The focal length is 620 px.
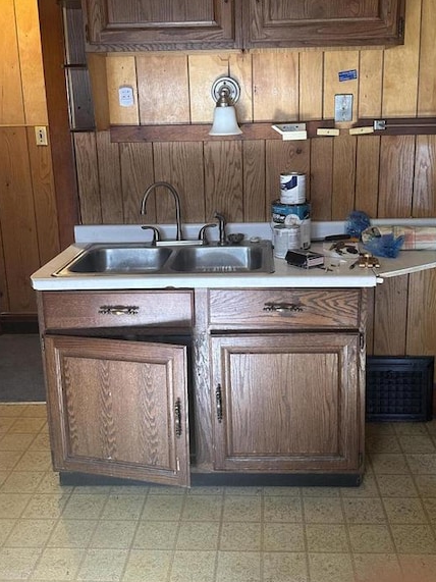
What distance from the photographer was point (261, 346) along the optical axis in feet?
7.17

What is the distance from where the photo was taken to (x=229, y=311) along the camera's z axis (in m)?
2.17

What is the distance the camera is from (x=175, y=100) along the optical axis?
2.55 m

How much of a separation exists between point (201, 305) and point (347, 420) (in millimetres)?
665

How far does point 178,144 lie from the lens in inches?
102

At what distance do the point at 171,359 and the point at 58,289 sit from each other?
47cm

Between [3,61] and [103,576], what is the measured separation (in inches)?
117

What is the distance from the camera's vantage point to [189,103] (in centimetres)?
255

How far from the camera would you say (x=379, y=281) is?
210 cm

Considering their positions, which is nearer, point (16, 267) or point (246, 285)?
point (246, 285)

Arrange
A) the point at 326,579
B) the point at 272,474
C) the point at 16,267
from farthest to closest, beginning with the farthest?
the point at 16,267 > the point at 272,474 > the point at 326,579

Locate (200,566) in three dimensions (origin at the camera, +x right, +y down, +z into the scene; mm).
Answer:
(-54, 861, 2031)

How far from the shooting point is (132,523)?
2.25 meters

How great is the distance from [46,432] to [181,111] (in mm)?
1536

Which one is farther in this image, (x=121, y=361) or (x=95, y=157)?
(x=95, y=157)

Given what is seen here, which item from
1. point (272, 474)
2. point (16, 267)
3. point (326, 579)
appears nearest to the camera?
point (326, 579)

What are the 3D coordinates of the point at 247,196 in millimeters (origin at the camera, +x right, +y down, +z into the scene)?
(125, -409, 2641)

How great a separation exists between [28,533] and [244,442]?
798mm

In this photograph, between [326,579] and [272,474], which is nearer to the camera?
[326,579]

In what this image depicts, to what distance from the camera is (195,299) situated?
7.10ft

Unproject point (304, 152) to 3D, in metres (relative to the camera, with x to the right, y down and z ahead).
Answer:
(0.36, -0.58, 2.57)

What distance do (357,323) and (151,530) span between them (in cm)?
100

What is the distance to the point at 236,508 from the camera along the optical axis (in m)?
2.30
